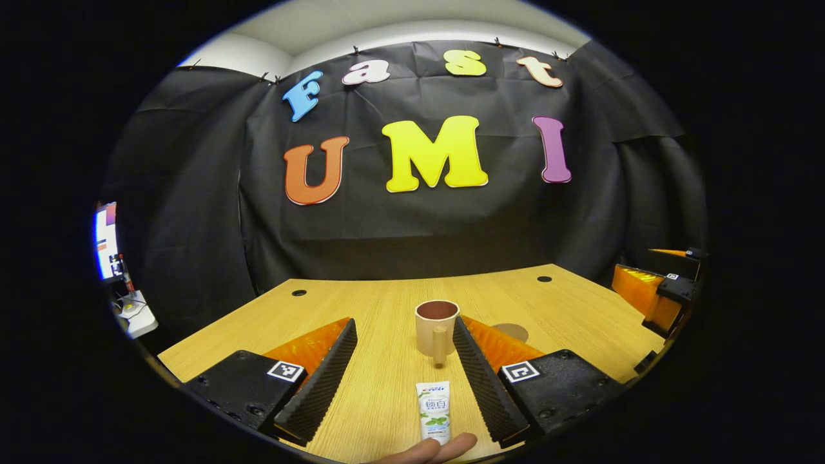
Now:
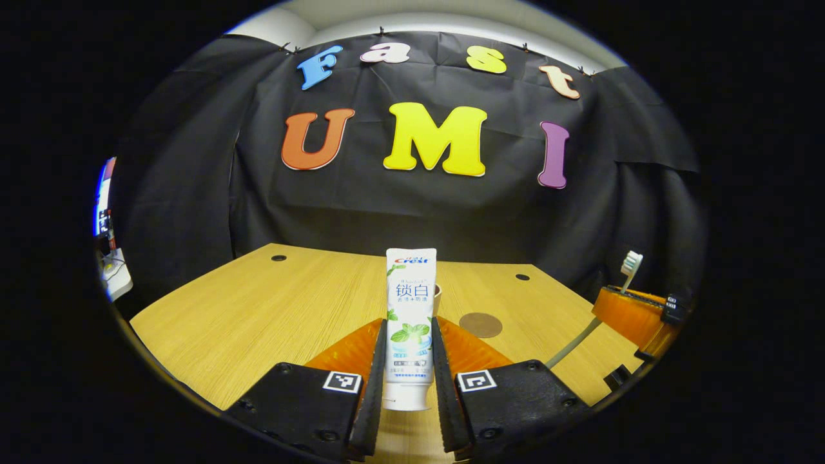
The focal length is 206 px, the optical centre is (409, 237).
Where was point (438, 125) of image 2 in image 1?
[433, 140]
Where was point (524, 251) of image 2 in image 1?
[542, 252]
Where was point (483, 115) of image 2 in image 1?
[475, 121]
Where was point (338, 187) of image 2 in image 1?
[347, 216]
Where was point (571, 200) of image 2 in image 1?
[579, 192]
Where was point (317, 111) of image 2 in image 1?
[312, 143]
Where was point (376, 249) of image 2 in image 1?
[393, 273]
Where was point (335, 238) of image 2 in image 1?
[352, 266]
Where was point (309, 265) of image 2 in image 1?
[330, 296]
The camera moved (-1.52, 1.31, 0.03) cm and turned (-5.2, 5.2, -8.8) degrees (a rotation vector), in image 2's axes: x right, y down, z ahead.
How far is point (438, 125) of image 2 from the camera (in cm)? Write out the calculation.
Match in image 1: (433, 140)
Lens distortion: too large to triangulate
Depth by eye ≈ 61.5 cm
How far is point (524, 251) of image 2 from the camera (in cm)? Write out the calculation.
Match in image 1: (542, 252)
Lens distortion: too large to triangulate
Depth by eye ≈ 70.7 cm
